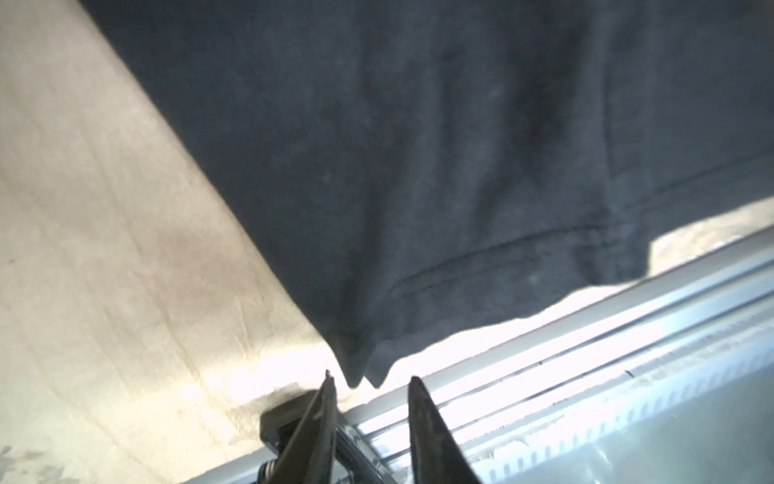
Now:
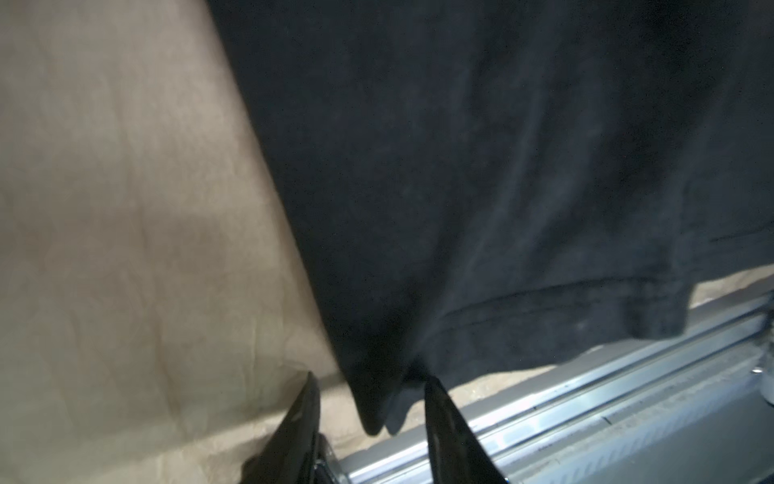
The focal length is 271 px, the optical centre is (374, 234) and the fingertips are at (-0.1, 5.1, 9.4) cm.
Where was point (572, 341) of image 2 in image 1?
[529, 294]
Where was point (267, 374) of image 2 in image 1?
[260, 342]
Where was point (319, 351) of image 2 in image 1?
[299, 321]
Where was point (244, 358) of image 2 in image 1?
[237, 330]
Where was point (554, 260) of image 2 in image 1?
[494, 220]
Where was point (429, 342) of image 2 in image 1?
[391, 306]
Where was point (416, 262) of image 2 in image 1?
[352, 238]
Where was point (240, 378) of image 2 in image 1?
[238, 346]
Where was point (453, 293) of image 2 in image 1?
[394, 261]
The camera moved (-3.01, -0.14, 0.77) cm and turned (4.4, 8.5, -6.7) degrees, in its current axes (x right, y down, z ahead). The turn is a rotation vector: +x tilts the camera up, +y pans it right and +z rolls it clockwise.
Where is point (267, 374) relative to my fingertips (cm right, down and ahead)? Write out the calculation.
Same point in image 1: (260, 342)
Lens distortion: small
Without the rotation = (260, 342) rotated by (-4.4, -8.5, 6.7) degrees = (189, 359)
Shift in x = 189 - 267 = -78 px
Pixels from centre = 189 - 374 = -185 px
Depth = (focal length · move right - pixels from centre · move ahead) / shift = (271 · (-3.01) - (-185) · 0.77) / (-78) = (-815.71 - (-142.45)) / (-78) = -673.26 / (-78) = 8.6 cm
Right of the camera ≈ -3.4 cm
Down from the camera ≈ 4.2 cm
Offset = (right, down, depth) - fingertips = (-3.4, 4.2, 8.6) - (-0.1, 5.1, 9.4) = (-3.3, -0.9, -0.8) cm
Is that point where the fingertips would close? maybe
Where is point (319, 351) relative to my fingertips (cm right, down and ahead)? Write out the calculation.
Same point in image 1: (299, 321)
Lens distortion: small
Without the rotation = (299, 321) rotated by (-4.4, -8.5, 6.7) degrees = (239, 338)
Shift in x = 239 - 319 = -80 px
Pixels from centre = 239 - 374 = -135 px
Depth = (focal length · move right - pixels from centre · move ahead) / shift = (271 · (-3.01) - (-135) · 0.77) / (-80) = (-815.71 - (-103.95)) / (-80) = -711.76 / (-80) = 8.9 cm
Right of the camera ≈ -1.8 cm
Down from the camera ≈ 3.6 cm
Offset = (right, down, depth) - fingertips = (-1.8, 3.6, 8.9) - (-0.1, 5.1, 9.4) = (-1.7, -1.5, -0.5) cm
Is that point where the fingertips would close? maybe
